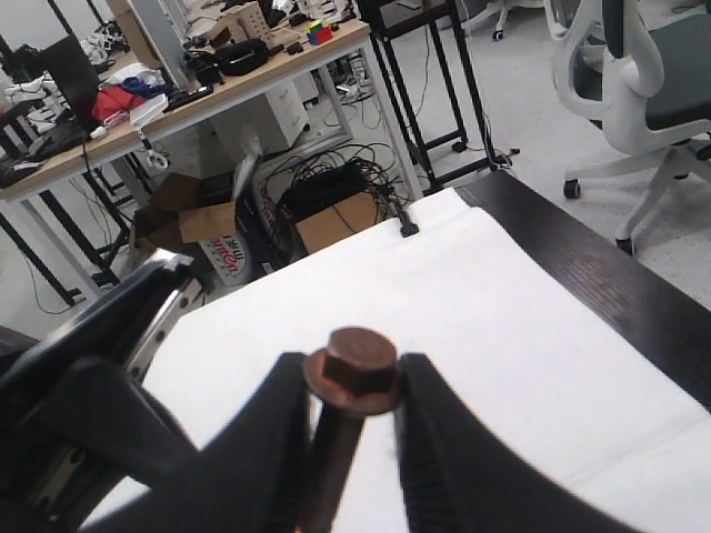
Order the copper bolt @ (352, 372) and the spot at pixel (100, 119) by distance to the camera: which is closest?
The copper bolt @ (352, 372).
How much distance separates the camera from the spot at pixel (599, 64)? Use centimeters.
137.7 cm.
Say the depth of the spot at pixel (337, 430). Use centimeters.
10.7 cm.
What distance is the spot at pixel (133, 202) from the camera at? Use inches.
126.0 in.
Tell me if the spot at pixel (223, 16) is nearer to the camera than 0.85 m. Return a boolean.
False
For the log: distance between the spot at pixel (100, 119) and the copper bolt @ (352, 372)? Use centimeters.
186.9 cm.
